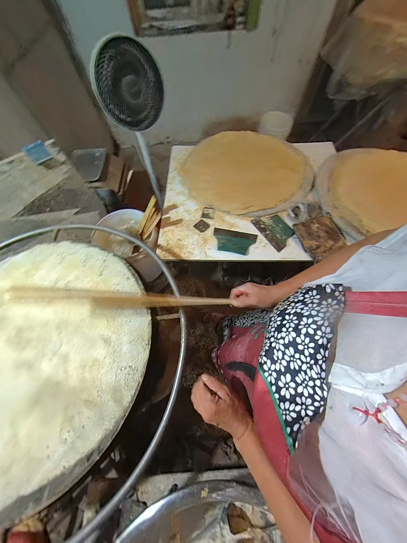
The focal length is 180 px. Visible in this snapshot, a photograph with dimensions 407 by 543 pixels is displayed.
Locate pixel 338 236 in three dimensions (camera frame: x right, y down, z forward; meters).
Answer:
(0.563, -0.146, 0.757)

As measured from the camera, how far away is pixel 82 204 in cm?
87.9

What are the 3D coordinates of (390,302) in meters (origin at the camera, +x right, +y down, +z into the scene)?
(0.170, 0.028, 0.164)

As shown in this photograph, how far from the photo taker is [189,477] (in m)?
0.51

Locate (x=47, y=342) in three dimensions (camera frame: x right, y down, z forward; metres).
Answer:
(-0.403, 0.183, 0.463)

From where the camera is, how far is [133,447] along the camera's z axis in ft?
3.17

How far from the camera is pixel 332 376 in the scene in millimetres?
188

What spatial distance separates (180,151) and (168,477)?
142.6 centimetres

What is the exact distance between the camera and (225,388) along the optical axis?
353mm

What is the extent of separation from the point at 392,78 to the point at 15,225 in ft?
8.04

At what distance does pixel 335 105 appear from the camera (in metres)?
1.48

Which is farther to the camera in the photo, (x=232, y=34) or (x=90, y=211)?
(x=232, y=34)

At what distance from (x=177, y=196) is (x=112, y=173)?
2.022 feet

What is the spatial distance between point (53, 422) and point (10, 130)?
143.9cm

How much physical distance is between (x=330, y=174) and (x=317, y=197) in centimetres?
18.9

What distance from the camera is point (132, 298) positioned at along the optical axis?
0.42m

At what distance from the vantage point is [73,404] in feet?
1.33

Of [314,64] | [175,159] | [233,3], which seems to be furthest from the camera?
[233,3]

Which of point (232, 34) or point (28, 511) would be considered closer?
point (28, 511)

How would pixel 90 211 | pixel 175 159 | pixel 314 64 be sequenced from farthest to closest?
pixel 314 64 > pixel 175 159 > pixel 90 211

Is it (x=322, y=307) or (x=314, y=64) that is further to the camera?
(x=314, y=64)

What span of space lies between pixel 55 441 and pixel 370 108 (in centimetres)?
259.1

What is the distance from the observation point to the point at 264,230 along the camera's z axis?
0.82 metres
